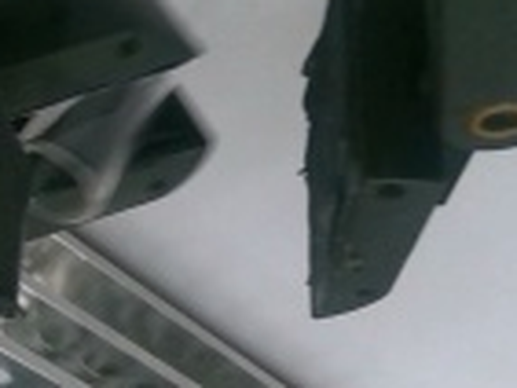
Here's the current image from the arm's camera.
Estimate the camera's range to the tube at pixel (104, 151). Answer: 5.3 inches
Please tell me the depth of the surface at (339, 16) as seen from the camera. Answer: 3.3 inches
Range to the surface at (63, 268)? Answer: 12.8 inches
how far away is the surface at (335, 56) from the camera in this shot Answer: 3.3 inches
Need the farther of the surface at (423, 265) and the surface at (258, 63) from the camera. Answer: the surface at (423, 265)
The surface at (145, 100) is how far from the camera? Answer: 5.3 inches
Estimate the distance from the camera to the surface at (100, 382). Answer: 12.8 inches
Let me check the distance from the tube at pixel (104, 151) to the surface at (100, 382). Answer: 8.4 inches
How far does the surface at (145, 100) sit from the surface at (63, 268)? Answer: 8.0 inches
